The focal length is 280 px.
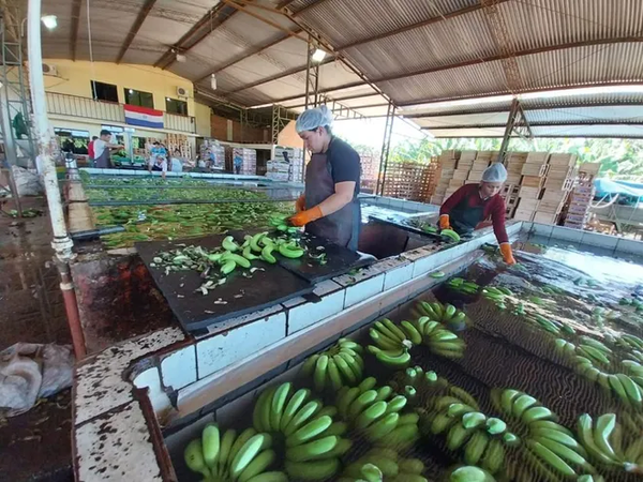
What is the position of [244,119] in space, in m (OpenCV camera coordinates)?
(-7.08, -11.24, 26.19)

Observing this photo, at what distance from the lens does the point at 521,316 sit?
250 cm

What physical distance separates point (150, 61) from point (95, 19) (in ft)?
22.7

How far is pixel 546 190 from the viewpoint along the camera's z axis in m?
10.1

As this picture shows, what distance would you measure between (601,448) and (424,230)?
2.83 m

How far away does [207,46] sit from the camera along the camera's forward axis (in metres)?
13.1

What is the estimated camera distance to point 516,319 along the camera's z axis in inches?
95.9

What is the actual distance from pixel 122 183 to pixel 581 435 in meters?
9.96

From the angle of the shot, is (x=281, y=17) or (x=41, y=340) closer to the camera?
(x=41, y=340)

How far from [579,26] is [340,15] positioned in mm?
6103

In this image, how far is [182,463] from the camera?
1.10 meters

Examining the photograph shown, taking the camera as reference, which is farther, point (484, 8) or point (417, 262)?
point (484, 8)

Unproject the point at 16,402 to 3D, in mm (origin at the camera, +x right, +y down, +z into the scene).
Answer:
(-1703, 901, 1583)

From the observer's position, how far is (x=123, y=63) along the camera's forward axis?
17.5m

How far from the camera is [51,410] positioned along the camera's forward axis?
1.69 meters

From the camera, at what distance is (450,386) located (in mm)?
1589

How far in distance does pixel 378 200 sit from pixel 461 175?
14.9 feet

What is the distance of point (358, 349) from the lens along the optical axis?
1814mm

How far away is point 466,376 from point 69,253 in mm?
2589

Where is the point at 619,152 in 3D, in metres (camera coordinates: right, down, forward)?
(20.63, -6.11, 19.59)

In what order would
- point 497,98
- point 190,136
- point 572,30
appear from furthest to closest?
point 190,136, point 497,98, point 572,30

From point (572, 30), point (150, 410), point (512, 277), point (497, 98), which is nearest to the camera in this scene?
point (150, 410)

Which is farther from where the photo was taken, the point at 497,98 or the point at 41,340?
the point at 497,98
